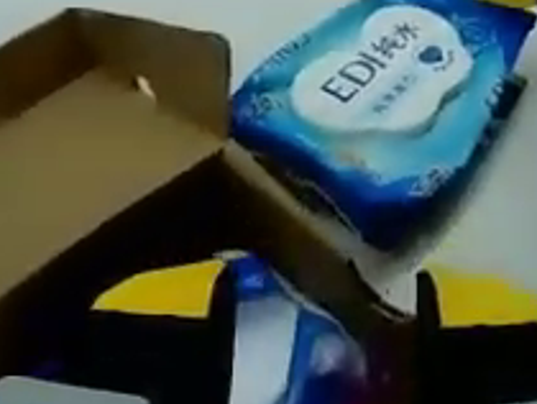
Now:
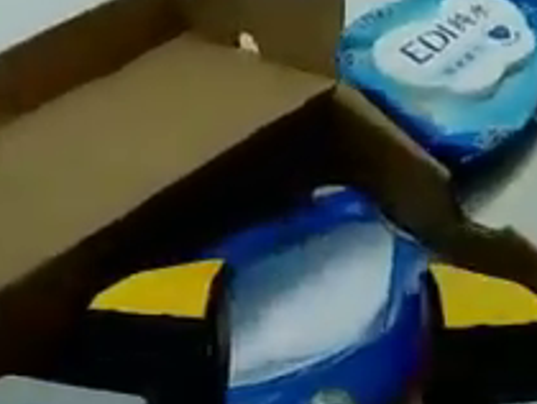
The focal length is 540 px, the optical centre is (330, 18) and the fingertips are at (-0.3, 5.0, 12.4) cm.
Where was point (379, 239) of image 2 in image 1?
[282, 315]
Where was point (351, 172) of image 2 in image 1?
[251, 238]
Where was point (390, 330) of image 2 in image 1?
out of view
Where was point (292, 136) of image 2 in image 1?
[185, 200]
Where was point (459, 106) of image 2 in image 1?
[392, 147]
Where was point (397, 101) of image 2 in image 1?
[318, 150]
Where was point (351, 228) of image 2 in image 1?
[252, 303]
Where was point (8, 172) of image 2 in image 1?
out of view
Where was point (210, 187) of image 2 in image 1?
[110, 248]
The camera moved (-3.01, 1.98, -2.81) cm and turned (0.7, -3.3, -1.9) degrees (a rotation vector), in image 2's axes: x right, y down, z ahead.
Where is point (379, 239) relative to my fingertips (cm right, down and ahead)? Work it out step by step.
In image 1: (282, 315)
Lens distortion: too large to triangulate
Estimated depth ≈ 20.4 cm
Right of the camera ≈ 2.0 cm
Down from the camera ≈ 8.8 cm
Offset = (right, down, depth) − fingertips = (2.0, 8.8, 20.4) − (-0.3, 5.0, 12.4) = (2.3, 3.8, 8.0) cm
Would closing now pinch that exact spot? no
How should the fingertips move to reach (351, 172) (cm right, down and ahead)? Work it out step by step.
In image 1: (251, 238)
Lens distortion: large, but it mostly cancels out here
With the camera's turn undone = (251, 238) rotated by (-0.7, 3.3, 1.9) degrees = (275, 242)
Disparity in x = 275 − 351 = -76 px
Pixels from centre = 275 − 330 = -55 px
Depth = (focal length × move right − pixels from centre × move ahead) ÷ disparity = (540 × (-3.01) − (-55) × (-2.81)) ÷ (-76) = (-1625.4 − 154.55) ÷ (-76) = -1779.95 ÷ (-76) = 23.4 cm
Right of the camera ≈ 1.0 cm
Down from the camera ≈ 6.9 cm
Offset = (right, down, depth) − fingertips = (1.0, 6.9, 23.4) − (-0.3, 5.0, 12.4) = (1.3, 1.9, 11.0) cm
Would closing now pinch that exact spot? no
